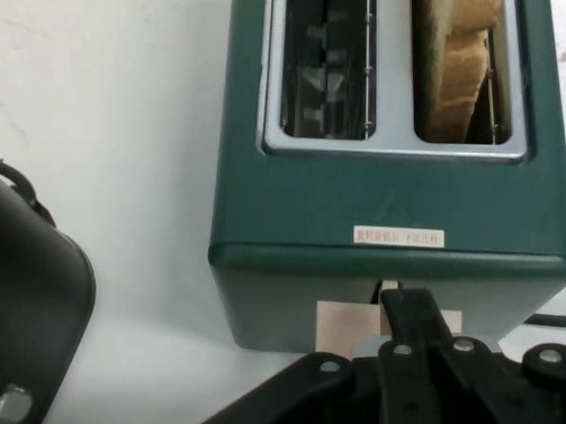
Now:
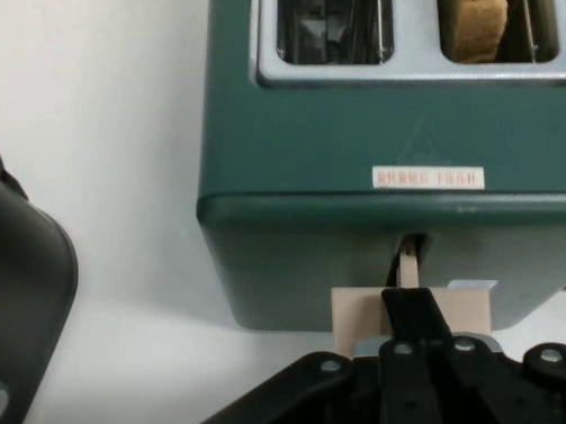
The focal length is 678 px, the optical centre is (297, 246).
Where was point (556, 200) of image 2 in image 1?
[502, 259]
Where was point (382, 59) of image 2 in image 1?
[367, 131]
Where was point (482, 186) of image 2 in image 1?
[442, 245]
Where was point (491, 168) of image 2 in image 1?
[450, 230]
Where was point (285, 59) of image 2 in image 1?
[286, 129]
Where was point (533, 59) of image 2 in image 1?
[494, 136]
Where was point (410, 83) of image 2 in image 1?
[388, 156]
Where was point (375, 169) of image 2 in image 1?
[356, 227]
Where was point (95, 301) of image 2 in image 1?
[109, 318]
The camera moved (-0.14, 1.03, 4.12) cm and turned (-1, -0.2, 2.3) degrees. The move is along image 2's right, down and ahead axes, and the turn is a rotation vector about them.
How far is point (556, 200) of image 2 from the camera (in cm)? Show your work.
In image 1: (502, 259)
Lens distortion: small
With the camera's turn undone = (502, 259) rotated by (1, 0.2, -2.3) degrees = (505, 239)
Disparity in x = 505 − 556 = -51 px
Pixels from centre = 505 − 297 = 208 px
Depth = (focal length × move right − pixels from centre × move ahead) ÷ disparity = (678 × (-0.14) − 208 × 4.12) ÷ (-51) = (-94.92 − 856.96) ÷ (-51) = -951.88 ÷ (-51) = 18.7 cm
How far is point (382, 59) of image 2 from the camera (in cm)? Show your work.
In image 1: (367, 131)
Lens distortion: small
With the camera's turn undone = (367, 131) rotated by (1, 0.2, -2.3) degrees = (365, 116)
Disparity in y = 116 − 59 = 57 px
Pixels from centre = 116 − 246 = -130 px
Depth = (focal length × move down − pixels from centre × move ahead) ÷ disparity = (678 × 1.03 − (-130) × 4.12) ÷ 57 = (698.34 − (-535.6)) ÷ 57 = 1233.94 ÷ 57 = 21.6 cm
